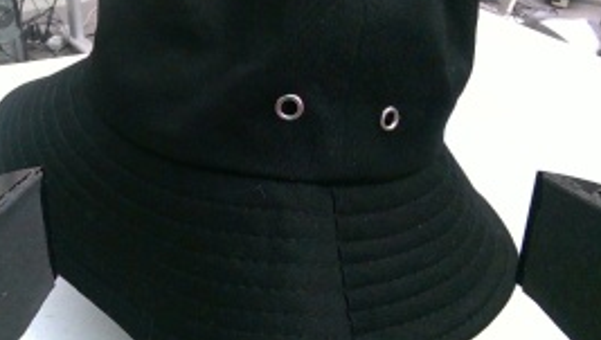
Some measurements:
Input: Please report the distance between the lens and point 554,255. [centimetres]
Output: 7.9 cm
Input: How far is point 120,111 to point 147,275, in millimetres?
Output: 60 mm
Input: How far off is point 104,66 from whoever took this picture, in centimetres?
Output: 17.8 cm
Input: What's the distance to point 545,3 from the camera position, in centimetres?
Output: 323.6 cm
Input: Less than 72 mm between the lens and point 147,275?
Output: No
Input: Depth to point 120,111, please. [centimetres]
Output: 17.3 cm
